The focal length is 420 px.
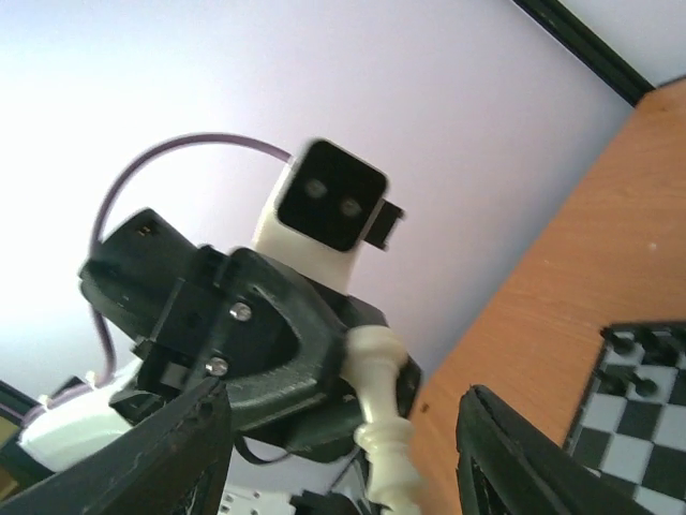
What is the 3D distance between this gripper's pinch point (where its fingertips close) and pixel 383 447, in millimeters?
13

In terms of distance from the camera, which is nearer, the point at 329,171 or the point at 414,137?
the point at 329,171

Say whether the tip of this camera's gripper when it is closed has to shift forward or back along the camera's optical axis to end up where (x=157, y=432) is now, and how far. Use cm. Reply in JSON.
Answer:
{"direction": "back", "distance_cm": 3.1}

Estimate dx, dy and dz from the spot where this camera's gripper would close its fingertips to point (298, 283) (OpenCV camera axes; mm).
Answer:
(-16, -24, 40)

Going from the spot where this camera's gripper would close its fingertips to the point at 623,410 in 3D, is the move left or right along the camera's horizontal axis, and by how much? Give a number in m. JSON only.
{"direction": "right", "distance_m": 0.227}

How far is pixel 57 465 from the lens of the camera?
38.8 cm

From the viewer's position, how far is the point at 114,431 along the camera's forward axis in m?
0.335

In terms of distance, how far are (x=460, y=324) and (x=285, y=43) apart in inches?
21.49

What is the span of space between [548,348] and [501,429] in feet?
1.538

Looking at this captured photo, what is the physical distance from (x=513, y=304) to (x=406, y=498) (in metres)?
0.569

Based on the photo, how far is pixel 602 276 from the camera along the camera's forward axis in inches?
18.98

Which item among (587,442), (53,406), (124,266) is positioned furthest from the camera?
(53,406)

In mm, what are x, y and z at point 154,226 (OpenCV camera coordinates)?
(-103, -16, 230)

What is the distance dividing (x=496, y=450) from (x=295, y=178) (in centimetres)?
13.6

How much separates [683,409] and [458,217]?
0.450 meters

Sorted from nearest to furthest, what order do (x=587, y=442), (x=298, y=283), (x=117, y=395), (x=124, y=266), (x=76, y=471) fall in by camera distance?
(x=76, y=471), (x=298, y=283), (x=124, y=266), (x=117, y=395), (x=587, y=442)

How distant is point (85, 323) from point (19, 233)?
17.4cm

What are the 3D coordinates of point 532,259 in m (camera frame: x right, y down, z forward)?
(0.291, 0.005, 0.641)

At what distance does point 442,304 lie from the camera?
72.0 cm

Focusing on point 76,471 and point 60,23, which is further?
point 60,23

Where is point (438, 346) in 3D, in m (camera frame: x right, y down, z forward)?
(0.167, 0.156, 0.725)

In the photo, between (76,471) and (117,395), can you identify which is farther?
(117,395)

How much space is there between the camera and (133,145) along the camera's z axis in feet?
2.155

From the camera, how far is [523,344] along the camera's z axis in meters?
0.526

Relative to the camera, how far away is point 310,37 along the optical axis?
2.183ft

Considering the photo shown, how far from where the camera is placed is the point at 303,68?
0.669 metres

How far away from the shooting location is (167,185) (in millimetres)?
665
